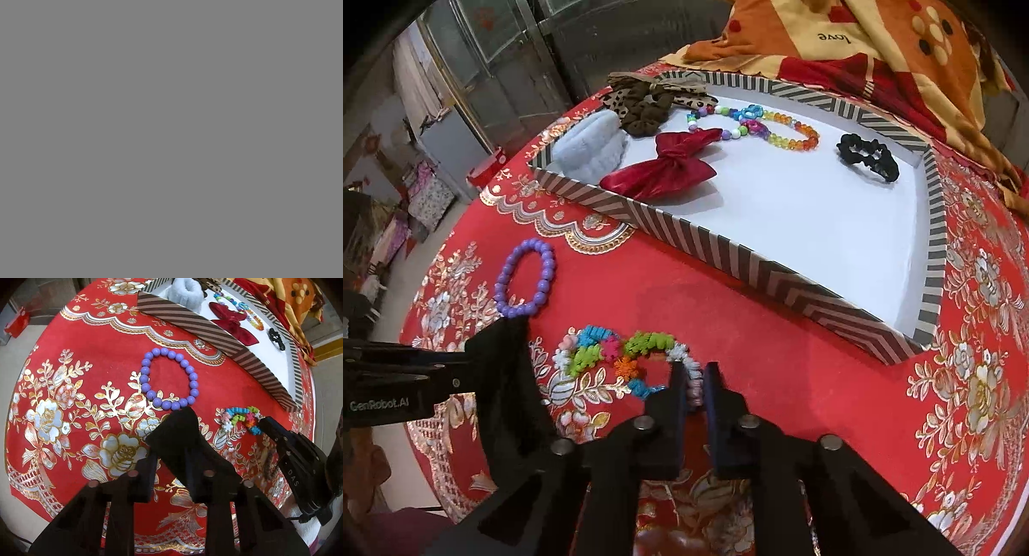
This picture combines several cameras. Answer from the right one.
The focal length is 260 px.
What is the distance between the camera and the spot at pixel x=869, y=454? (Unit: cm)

About 9.8 cm from the camera.

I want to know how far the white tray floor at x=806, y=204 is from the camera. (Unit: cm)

16.3 cm, roughly.

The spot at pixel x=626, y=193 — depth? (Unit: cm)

Approximately 16.4 cm.

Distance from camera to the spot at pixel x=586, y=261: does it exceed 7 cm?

Yes

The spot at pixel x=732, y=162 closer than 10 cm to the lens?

No

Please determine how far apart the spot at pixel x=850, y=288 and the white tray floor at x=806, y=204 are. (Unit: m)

They're about 0.068 m apart.

